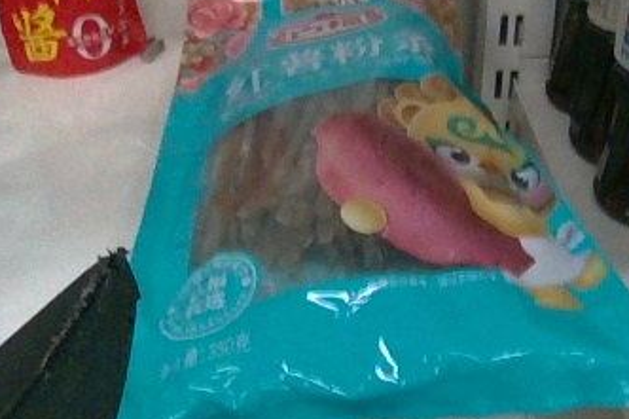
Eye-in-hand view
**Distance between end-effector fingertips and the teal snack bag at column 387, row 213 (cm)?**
Around 21.7 centimeters.

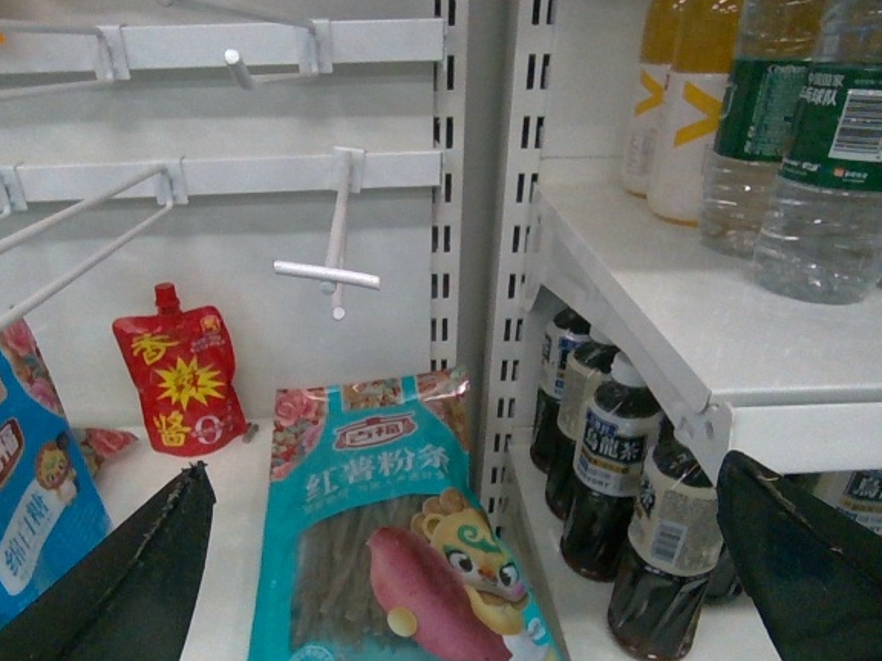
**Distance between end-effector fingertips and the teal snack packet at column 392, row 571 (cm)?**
Around 33.9 centimeters.

